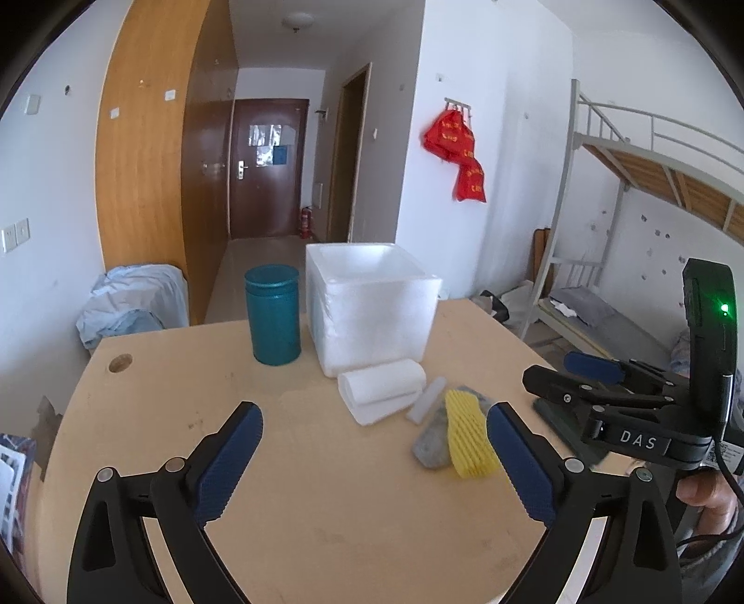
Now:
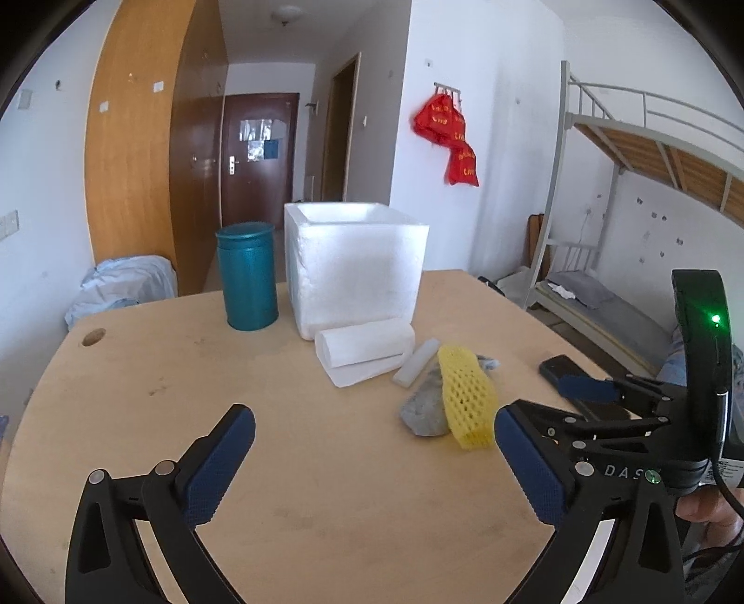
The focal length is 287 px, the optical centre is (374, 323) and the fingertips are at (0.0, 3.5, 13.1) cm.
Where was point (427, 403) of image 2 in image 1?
[435, 439]
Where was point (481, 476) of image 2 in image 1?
[478, 501]
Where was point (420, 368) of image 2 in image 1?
[429, 405]
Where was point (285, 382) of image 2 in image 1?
[312, 418]
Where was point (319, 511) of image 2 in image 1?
[344, 530]
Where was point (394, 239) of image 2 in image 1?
[409, 292]
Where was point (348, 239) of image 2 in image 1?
[369, 293]
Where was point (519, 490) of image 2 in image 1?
[511, 495]
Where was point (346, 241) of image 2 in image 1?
[367, 295]
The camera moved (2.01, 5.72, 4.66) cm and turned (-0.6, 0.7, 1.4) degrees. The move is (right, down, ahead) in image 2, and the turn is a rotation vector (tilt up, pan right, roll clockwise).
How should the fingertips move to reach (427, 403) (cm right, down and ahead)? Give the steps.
Match in image 1: (435, 439)
Lens distortion: too large to triangulate
Depth ≈ 28.1 cm
Right of the camera ≈ 5.4 cm
Down from the camera ≈ 8.2 cm
From the fingertips = (right, down, depth) − fingertips = (5.4, 8.2, 28.1) − (0.0, 3.5, 13.1) = (5.4, 4.7, 15.0) cm
If I closed now, would that point be between the fingertips? no
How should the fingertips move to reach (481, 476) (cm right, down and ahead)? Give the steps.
Match in image 1: (478, 501)
Lens distortion: too large to triangulate
Depth ≈ 22.6 cm
Right of the camera ≈ 10.0 cm
Down from the camera ≈ 14.3 cm
From the fingertips = (right, down, depth) − fingertips = (10.0, 14.3, 22.6) − (0.0, 3.5, 13.1) = (10.0, 10.8, 9.5) cm
If I closed now, would that point be between the fingertips? no
